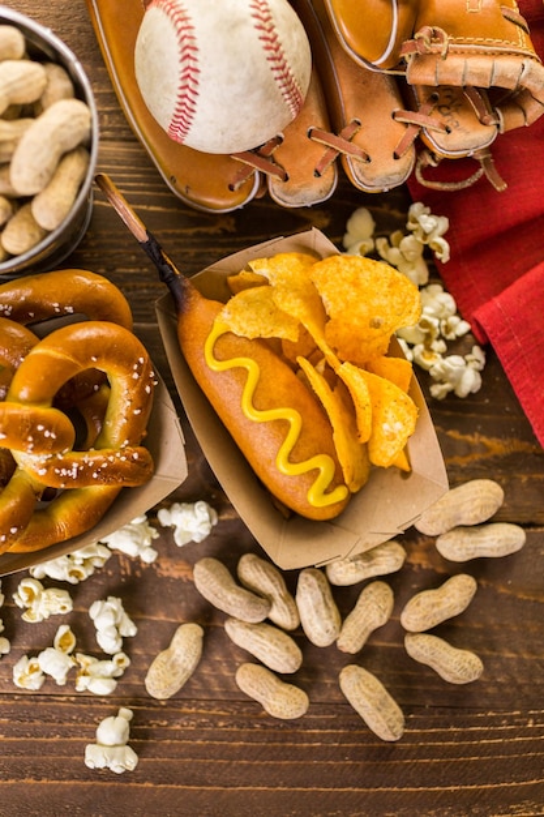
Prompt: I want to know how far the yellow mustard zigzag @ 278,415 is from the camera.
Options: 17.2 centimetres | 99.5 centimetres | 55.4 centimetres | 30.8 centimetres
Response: 55.4 centimetres

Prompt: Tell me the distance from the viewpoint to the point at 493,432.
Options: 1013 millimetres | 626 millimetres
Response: 626 millimetres

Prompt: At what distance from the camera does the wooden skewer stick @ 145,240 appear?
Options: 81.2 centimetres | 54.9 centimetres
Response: 54.9 centimetres

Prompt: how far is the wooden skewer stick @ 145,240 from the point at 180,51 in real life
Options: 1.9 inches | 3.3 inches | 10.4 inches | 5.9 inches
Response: 3.3 inches

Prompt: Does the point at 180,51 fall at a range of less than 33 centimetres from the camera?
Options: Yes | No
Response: No

